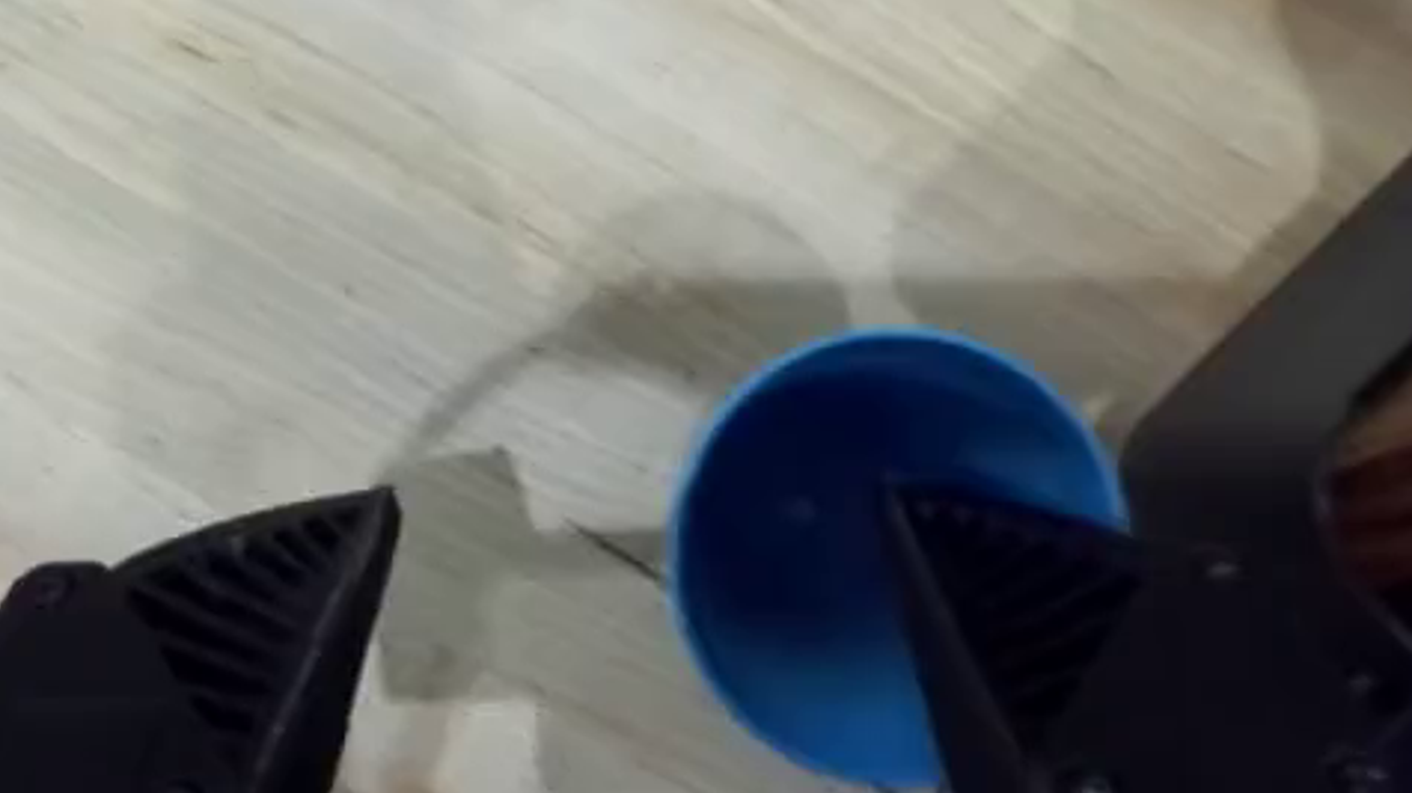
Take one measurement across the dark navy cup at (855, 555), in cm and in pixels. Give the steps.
True span: about 7.6 cm
Opposite edges: (738, 718), (1001, 355)
Span in the image = sqrt((1001 - 738)^2 + (718 - 355)^2) = 448 px
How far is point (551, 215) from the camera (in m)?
0.285
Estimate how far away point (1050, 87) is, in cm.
28.2
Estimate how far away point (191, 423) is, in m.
0.288
